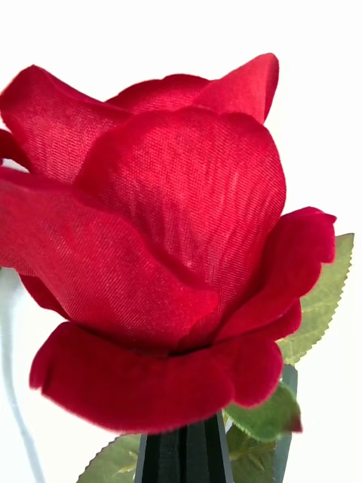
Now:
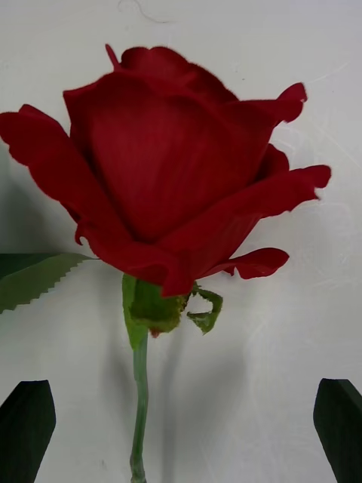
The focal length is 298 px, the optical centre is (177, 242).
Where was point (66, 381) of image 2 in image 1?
out of view
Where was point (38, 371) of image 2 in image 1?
out of view
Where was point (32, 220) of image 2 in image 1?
out of view
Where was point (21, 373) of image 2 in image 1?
out of view
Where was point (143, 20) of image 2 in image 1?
out of view
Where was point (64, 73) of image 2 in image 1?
out of view
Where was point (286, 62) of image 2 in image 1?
out of view
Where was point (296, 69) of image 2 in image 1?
out of view
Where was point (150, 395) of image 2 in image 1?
out of view
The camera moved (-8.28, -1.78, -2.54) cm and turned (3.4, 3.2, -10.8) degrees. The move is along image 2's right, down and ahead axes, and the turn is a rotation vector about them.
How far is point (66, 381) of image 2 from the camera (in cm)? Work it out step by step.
In image 1: out of view, so can't triangulate
Depth by eye: about 13.7 cm
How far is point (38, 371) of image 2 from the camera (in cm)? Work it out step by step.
In image 1: out of view, so can't triangulate
Depth by eye: about 13.6 cm
